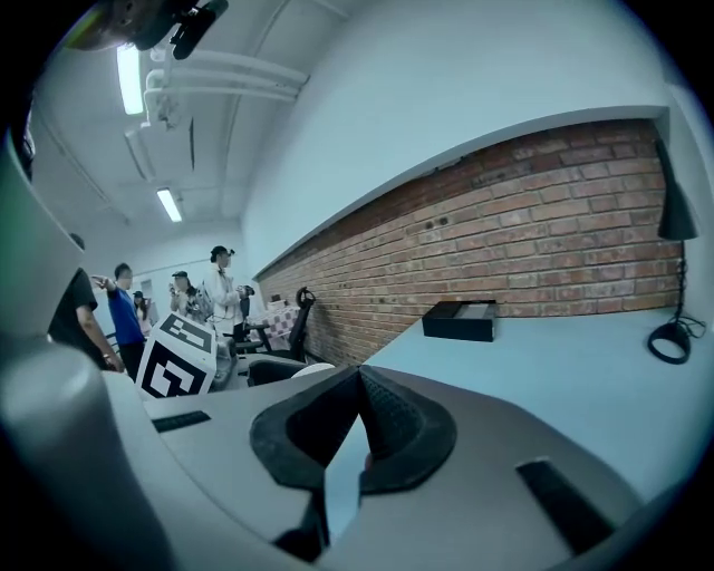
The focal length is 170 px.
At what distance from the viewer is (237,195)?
2.744 metres

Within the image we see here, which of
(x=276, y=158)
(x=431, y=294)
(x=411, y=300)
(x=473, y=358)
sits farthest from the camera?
(x=276, y=158)

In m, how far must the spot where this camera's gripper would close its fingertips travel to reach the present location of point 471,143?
0.726

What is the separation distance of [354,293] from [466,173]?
3.209 feet

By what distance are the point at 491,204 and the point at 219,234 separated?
16.097 ft

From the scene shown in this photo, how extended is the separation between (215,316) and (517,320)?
2453mm

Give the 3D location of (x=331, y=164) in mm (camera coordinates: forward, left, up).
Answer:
(902, 180, 713)

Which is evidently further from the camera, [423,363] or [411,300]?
[411,300]

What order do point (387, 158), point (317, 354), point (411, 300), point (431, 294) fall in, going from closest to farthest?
point (387, 158) < point (431, 294) < point (411, 300) < point (317, 354)

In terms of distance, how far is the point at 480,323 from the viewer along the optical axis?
1.532 ft

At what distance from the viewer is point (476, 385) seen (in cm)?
31.4

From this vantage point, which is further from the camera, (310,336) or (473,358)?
(310,336)

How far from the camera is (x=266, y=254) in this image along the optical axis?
88.88 inches

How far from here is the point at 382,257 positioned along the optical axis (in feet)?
3.164

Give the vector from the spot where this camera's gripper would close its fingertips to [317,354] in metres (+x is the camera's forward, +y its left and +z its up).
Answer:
(1.887, 0.546, -0.860)

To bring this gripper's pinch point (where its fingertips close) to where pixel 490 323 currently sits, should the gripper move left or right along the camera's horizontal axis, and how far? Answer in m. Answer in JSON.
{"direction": "right", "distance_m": 0.406}

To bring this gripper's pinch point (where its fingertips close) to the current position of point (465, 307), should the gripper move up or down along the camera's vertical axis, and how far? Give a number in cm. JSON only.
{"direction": "down", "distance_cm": 5.1}

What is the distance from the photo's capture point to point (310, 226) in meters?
1.212

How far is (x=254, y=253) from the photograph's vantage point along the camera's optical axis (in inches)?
110.36

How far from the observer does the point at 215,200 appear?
2.585 m

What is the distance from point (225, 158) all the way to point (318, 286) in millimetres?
2437

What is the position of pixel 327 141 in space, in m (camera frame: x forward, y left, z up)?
(0.883, 0.216, 0.894)

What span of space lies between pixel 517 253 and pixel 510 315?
245 millimetres

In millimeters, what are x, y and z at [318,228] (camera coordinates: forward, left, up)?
(1188, 314, 393)

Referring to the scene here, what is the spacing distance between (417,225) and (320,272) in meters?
0.985

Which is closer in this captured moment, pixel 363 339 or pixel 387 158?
pixel 387 158

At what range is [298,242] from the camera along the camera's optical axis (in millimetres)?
1463
